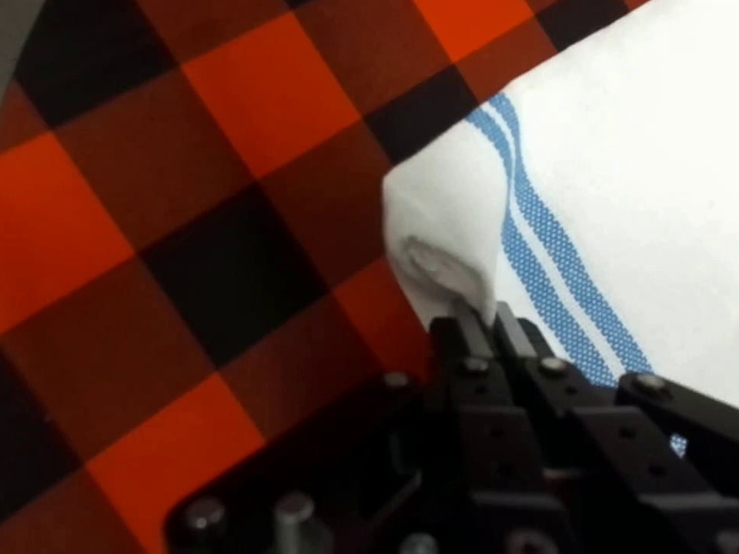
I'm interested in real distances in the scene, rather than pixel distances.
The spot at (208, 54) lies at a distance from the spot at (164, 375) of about 10 cm.
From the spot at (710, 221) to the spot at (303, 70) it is 15 cm.
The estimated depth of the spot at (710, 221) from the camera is 20 cm.
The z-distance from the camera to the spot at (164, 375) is 16 cm.
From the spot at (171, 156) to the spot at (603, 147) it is 14 cm.
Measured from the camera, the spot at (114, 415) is 15 cm away.
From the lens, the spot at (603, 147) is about 19 cm away.
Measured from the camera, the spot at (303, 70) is 18 cm away.
